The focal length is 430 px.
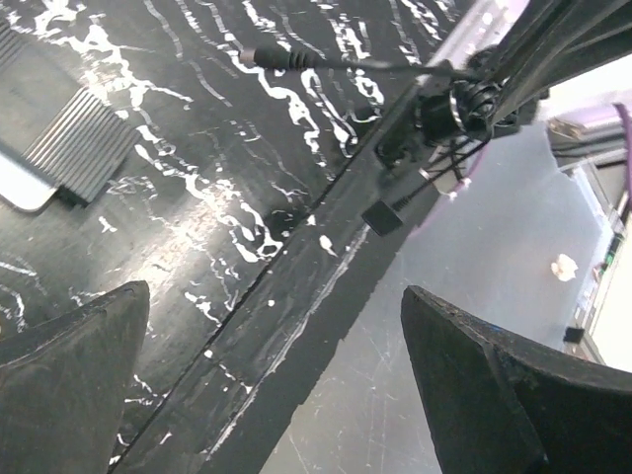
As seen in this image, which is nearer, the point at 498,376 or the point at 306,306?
the point at 498,376

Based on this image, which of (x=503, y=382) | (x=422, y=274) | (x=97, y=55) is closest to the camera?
(x=503, y=382)

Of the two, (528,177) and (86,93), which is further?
(528,177)

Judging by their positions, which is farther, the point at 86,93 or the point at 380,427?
the point at 380,427

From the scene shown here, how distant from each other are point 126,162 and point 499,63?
0.28 metres

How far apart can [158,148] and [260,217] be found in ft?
0.37

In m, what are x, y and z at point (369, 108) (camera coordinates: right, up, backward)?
(0.063, 0.152, -0.512)

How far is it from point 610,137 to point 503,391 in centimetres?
80.0

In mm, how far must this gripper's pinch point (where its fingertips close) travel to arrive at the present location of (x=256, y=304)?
266

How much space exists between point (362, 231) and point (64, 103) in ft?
1.06

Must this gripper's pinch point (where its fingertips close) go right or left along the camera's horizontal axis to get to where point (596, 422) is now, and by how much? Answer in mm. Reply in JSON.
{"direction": "right", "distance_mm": 54}

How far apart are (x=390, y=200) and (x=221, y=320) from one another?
0.833 feet

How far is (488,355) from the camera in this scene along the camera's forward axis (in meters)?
0.09

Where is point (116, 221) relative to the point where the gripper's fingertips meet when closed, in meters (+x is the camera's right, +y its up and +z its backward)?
(-0.146, 0.032, -0.183)

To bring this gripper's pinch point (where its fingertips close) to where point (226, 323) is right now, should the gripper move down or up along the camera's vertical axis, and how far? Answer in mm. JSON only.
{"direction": "down", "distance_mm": 61}

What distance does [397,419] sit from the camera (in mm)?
507

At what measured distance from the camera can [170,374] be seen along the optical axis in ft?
1.15

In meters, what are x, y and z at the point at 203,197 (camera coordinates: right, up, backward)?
(-0.101, 0.036, -0.378)

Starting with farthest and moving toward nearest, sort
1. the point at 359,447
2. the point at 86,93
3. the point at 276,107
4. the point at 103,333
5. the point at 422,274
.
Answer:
the point at 422,274, the point at 359,447, the point at 276,107, the point at 86,93, the point at 103,333

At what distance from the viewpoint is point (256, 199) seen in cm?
41.1

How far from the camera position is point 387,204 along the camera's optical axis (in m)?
0.52

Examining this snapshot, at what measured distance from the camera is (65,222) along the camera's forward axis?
12.17 inches

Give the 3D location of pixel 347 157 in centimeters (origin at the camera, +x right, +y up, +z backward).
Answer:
(3.4, 8.9, -48.5)

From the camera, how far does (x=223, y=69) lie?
39.8 cm

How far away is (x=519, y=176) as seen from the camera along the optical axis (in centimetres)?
70.3

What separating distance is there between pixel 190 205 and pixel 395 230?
258 millimetres

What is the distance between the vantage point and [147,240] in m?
0.35
